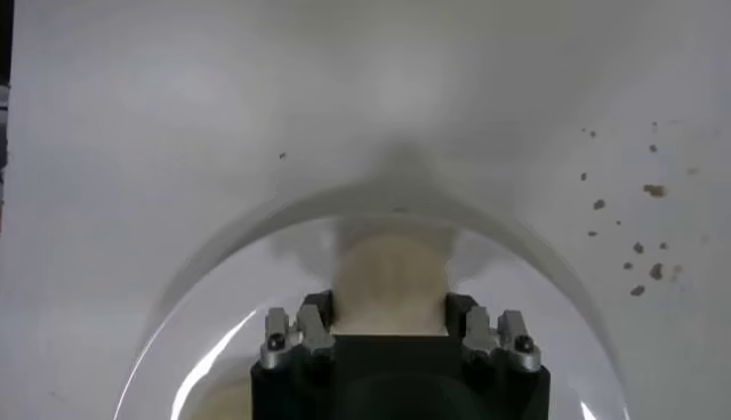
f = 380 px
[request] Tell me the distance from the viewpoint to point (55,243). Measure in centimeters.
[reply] 25.4
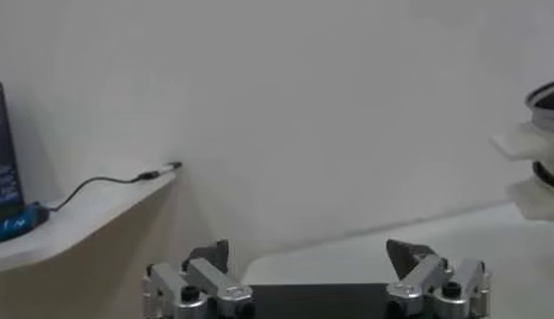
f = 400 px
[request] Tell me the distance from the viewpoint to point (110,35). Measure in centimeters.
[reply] 74.6
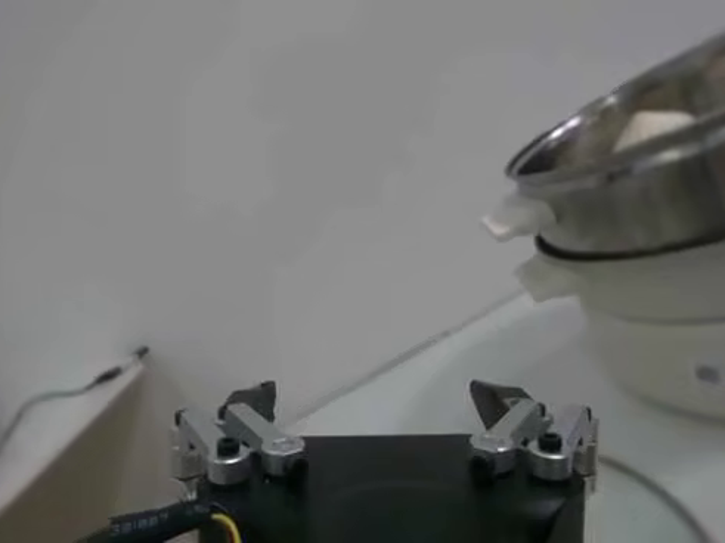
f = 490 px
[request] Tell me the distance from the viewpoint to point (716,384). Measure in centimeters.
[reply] 33.5
